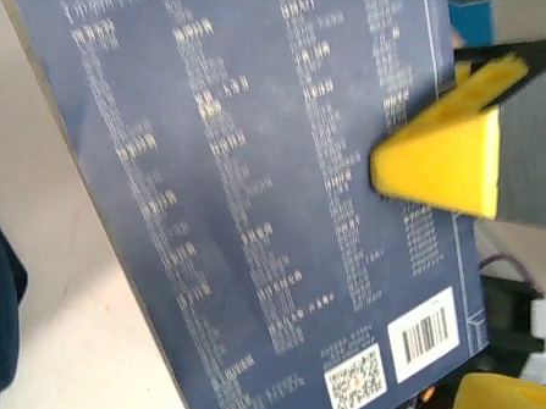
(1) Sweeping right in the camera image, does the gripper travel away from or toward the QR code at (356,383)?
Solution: toward
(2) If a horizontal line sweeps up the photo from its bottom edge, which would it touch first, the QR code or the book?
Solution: the QR code
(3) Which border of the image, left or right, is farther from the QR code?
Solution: left
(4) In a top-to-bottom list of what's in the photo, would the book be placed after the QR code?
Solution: no
